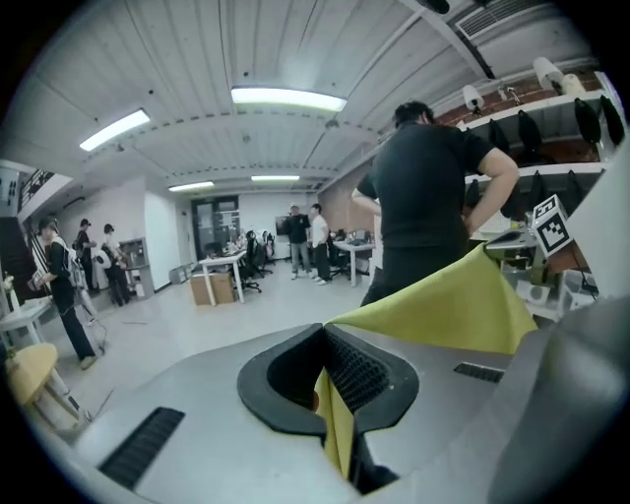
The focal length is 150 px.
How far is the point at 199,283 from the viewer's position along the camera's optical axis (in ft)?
6.46

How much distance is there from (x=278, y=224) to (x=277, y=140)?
267.8cm

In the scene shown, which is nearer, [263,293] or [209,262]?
[209,262]

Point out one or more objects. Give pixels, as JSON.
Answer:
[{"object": "cloth", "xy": [444, 305]}]

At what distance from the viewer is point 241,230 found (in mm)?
4430

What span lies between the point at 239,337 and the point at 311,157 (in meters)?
3.71

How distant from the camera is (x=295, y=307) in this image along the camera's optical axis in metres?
2.02

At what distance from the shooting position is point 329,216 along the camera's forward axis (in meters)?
4.67

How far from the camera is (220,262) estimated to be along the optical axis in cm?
197.5

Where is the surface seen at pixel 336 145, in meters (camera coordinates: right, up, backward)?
(0.364, 2.201, -2.702)

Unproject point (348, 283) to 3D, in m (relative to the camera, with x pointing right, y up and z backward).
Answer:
(0.598, -0.631, -2.867)

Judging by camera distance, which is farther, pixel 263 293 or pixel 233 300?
pixel 263 293

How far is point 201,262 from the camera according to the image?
6.259ft

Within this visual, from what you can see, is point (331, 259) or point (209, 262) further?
point (331, 259)

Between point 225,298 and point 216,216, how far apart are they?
3377 mm

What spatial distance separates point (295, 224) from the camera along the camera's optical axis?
3159mm

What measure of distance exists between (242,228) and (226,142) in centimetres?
276.5

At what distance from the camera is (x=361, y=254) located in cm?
324.8
